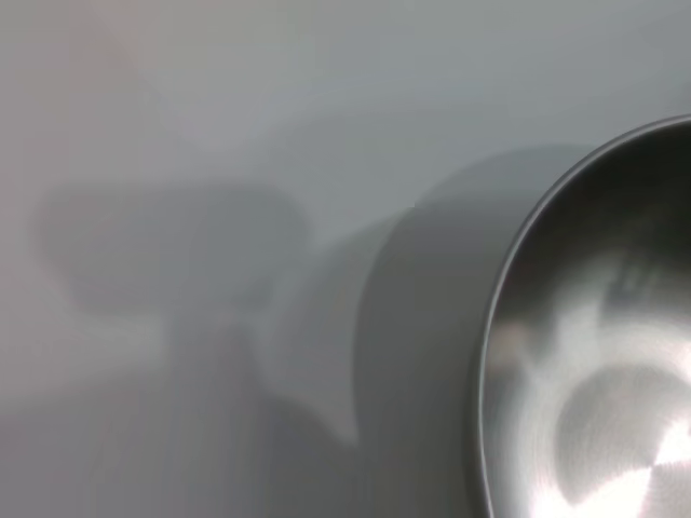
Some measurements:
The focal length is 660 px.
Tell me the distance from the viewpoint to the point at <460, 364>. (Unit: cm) About 25.8 cm from the camera.
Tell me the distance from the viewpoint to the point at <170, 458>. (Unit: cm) About 23.0 cm from the camera.
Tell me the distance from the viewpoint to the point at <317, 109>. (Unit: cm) About 28.3 cm from the camera.
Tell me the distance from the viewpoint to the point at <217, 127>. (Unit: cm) About 27.4 cm from the camera.
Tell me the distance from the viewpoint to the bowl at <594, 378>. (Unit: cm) About 25.7 cm from the camera.
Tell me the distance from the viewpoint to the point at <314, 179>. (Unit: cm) About 27.3 cm from the camera.
